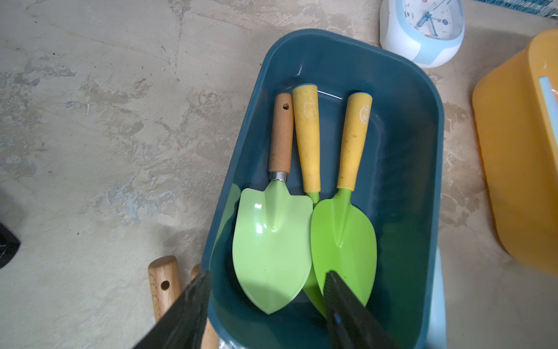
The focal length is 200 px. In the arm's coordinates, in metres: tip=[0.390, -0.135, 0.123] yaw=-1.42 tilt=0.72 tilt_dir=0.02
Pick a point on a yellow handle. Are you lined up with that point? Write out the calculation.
Yellow handle: at (357, 115)
Spot straight below the gripper: (262, 255)
Gap right in the picture ≈ 0.099 m
Gap up in the picture ≈ 0.127 m
Picture right, in the arm's axes = (cos(yaw), sin(yaw)) = (cos(-1.42), sin(-1.42)) = (0.150, -0.989)
Picture up, in the arm's axes = (-sin(yaw), cos(yaw)) = (0.989, 0.150)
Move = gap right × picture right + gap up × picture up = 0.099 × (0.150, -0.989) + 0.127 × (0.989, 0.150) = (0.140, -0.079) m
New position = tip + move = (0.390, -0.135) + (0.140, -0.079) = (0.530, -0.214) m
Distance to move = √(0.140² + (-0.079)²) = 0.161 m
Lined up (within 0.02 m)? 0.161 ≥ 0.02, so no
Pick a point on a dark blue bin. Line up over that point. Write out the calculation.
Dark blue bin: at (396, 194)
Spot straight below the gripper: (262, 255)
Gap right in the picture ≈ 0.128 m
Gap up in the picture ≈ 0.049 m
Picture right, in the arm's axes = (cos(yaw), sin(yaw)) = (cos(-1.42), sin(-1.42)) = (0.150, -0.989)
Picture up, in the arm's axes = (-sin(yaw), cos(yaw)) = (0.989, 0.150)
Move = gap right × picture right + gap up × picture up = 0.128 × (0.150, -0.989) + 0.049 × (0.989, 0.150) = (0.068, -0.119) m
New position = tip + move = (0.390, -0.135) + (0.068, -0.119) = (0.458, -0.254) m
Distance to move = √(0.068² + (-0.119)²) = 0.137 m
Already lined up (within 0.02 m)? 0.137 ≥ 0.02, so no
